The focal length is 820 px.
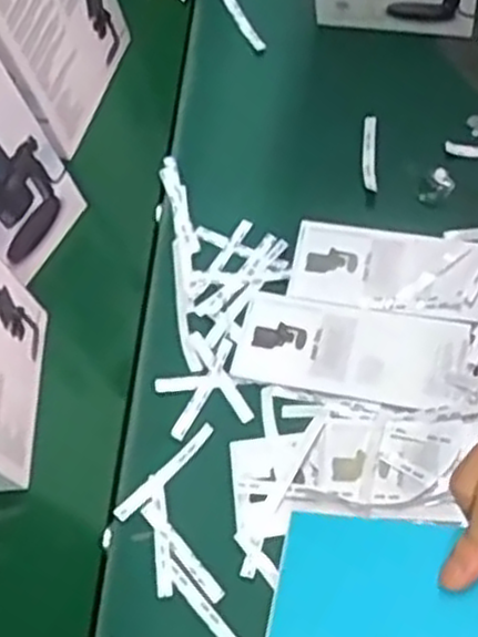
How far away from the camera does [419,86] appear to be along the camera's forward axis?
762 mm

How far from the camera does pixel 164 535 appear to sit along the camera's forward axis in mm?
611

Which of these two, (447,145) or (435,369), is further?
(447,145)

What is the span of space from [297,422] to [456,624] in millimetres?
319

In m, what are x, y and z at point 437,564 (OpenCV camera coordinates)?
(0.084, 0.104, 0.332)

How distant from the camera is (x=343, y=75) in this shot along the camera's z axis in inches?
30.88

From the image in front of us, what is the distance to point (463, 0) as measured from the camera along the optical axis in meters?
0.738

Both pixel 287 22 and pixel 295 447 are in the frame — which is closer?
pixel 295 447

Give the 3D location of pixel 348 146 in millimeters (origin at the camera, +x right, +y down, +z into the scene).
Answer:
(101, -156, 742)

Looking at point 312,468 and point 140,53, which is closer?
point 312,468

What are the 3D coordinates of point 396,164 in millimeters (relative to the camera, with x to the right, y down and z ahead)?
(142, -138, 725)

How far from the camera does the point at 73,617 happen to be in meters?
0.744

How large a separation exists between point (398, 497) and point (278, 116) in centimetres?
37.6

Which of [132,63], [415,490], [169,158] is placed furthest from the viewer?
[132,63]

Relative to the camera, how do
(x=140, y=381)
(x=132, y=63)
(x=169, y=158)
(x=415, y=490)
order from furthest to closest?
(x=132, y=63) > (x=169, y=158) > (x=140, y=381) > (x=415, y=490)

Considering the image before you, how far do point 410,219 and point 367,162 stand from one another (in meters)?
0.067

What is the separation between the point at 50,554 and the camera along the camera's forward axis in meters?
0.667

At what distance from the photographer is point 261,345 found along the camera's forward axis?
66.3 centimetres

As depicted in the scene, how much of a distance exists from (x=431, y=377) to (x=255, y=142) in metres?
0.277

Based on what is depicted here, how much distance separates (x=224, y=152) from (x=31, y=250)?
18.7 centimetres

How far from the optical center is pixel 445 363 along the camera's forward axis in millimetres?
633

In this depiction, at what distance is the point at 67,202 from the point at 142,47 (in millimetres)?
231

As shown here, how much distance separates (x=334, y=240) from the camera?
2.279 feet
